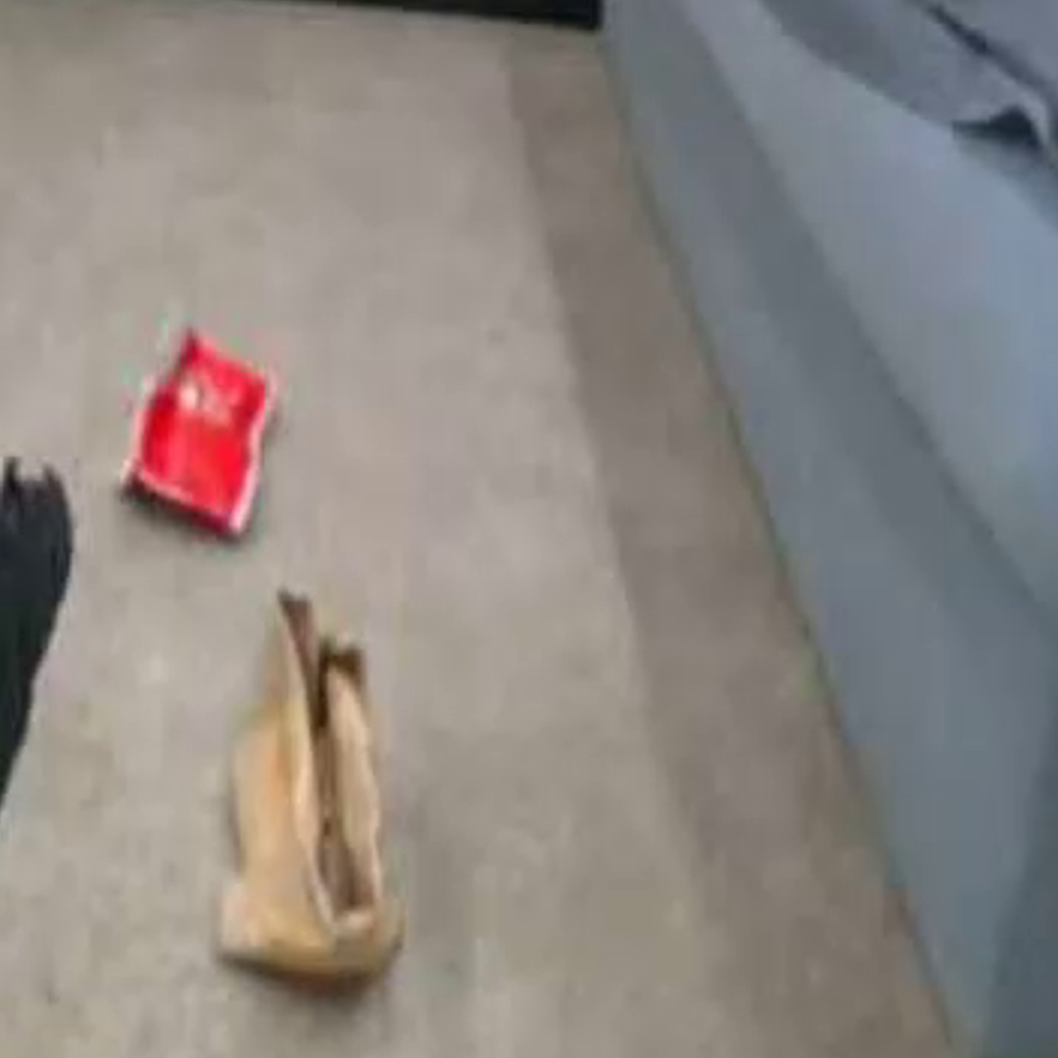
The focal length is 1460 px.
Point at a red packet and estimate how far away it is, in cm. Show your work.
Location: (208, 413)
Edges: (146, 401), (260, 460)
Apparent span = √((260 - 146)² + (460 - 401)²) = 128 px
True span ≈ 8.0 cm
Depth = focal length · true span / apparent span = 1460 · 8.0 / 128 = 91.2 cm
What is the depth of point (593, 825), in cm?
77.7
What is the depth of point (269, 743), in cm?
74.9
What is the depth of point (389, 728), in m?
0.82
